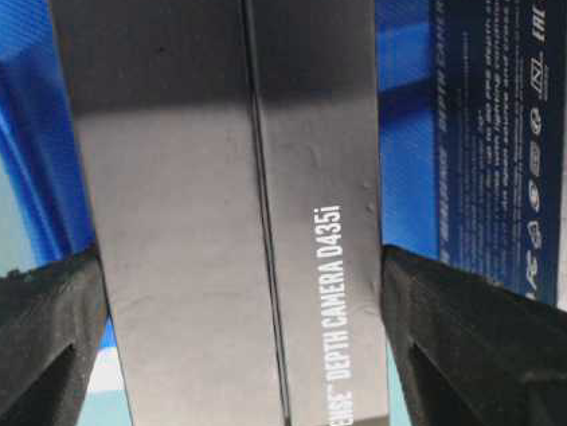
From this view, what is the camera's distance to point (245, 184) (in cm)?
14.4

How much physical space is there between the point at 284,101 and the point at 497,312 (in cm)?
4.8

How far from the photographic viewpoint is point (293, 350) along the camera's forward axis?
157mm

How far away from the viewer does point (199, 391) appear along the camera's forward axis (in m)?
0.158

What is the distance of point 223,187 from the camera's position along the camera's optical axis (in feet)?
0.471

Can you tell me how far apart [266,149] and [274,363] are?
41 millimetres

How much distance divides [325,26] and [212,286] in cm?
4.9

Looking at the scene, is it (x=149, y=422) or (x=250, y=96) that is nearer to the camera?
(x=250, y=96)

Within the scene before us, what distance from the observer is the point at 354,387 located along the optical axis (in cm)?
16.1

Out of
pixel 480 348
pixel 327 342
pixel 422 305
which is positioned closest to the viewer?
pixel 480 348

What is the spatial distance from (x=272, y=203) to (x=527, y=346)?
5.4 cm

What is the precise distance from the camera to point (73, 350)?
0.466ft

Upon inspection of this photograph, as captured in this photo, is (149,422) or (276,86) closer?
(276,86)

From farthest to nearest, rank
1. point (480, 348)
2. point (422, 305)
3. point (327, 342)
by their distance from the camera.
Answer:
1. point (327, 342)
2. point (422, 305)
3. point (480, 348)

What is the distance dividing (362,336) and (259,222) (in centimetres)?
3.0

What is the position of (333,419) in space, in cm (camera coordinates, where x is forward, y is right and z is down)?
(16.3, 1.0, 3.9)

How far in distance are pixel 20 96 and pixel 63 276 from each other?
1.80 inches

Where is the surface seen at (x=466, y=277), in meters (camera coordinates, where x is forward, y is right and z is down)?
(0.137, 0.029, 0.010)

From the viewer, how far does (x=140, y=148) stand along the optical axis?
139 millimetres

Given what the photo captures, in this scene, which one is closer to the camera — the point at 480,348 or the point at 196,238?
the point at 480,348

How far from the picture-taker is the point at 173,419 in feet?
0.524

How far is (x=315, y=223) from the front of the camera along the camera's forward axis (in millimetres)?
148

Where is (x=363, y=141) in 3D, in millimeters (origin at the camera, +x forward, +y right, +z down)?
(143, 13, -12)
